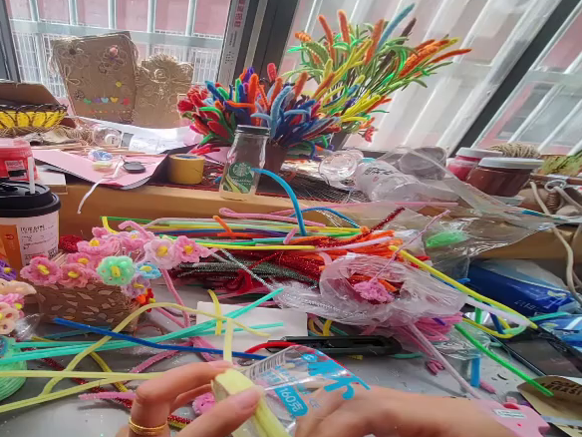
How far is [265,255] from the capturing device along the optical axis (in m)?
0.44

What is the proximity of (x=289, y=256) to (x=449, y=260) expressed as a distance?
25.8 cm

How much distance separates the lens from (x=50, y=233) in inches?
10.92

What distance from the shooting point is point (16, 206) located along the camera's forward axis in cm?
24.1

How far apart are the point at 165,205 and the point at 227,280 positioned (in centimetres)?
17.4

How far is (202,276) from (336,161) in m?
0.49

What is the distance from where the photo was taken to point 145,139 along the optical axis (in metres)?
0.74

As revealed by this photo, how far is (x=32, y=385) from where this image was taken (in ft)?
0.63

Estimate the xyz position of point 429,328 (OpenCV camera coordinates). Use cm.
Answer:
(15.9, 17.6, 41.9)

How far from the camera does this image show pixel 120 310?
0.914 ft

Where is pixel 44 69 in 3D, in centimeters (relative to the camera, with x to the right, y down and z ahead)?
(-69.2, -58.0, 86.0)

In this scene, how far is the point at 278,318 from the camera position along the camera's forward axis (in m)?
0.39

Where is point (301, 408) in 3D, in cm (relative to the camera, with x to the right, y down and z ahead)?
(0.7, 10.2, 12.1)

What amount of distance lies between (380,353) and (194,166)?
441 mm

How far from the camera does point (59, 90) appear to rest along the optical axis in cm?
87.0

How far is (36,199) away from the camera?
0.843ft
